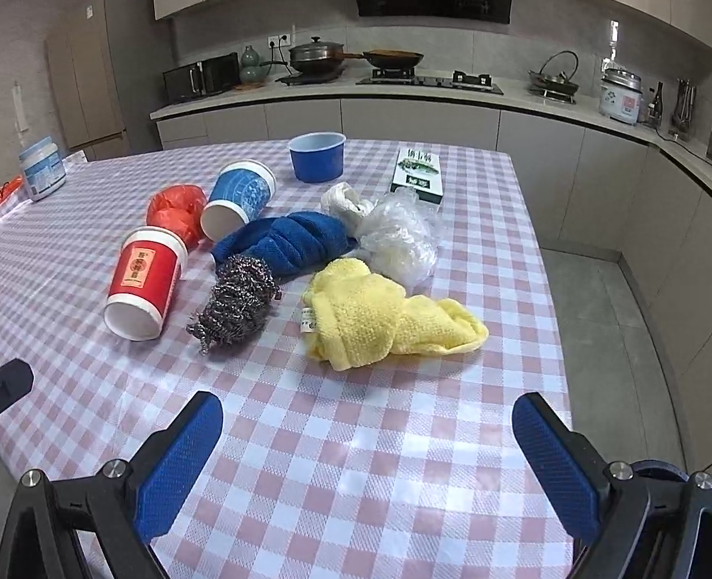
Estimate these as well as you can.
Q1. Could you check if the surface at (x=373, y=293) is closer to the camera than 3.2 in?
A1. No

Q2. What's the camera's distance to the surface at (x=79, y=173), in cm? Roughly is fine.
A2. Around 72 cm

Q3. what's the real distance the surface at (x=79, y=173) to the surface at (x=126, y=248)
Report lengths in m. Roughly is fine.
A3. Around 0.81 m

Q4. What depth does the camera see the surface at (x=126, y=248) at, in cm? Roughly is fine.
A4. Around 25 cm

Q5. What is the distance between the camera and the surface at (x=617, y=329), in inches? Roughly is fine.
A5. Around 49 in

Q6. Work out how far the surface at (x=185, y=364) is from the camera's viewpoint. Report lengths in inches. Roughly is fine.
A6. Around 9 in

